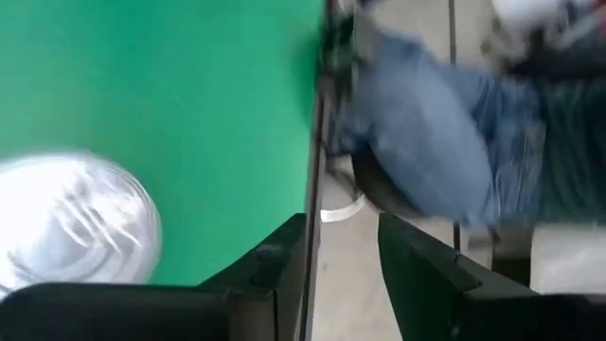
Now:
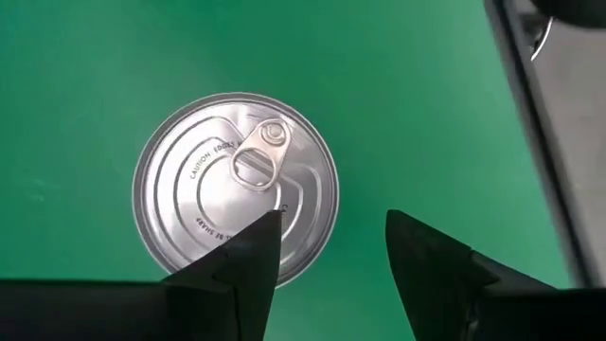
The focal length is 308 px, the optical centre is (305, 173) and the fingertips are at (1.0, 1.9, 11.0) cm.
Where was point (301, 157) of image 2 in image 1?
[130, 230]
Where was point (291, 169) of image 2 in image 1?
[118, 237]
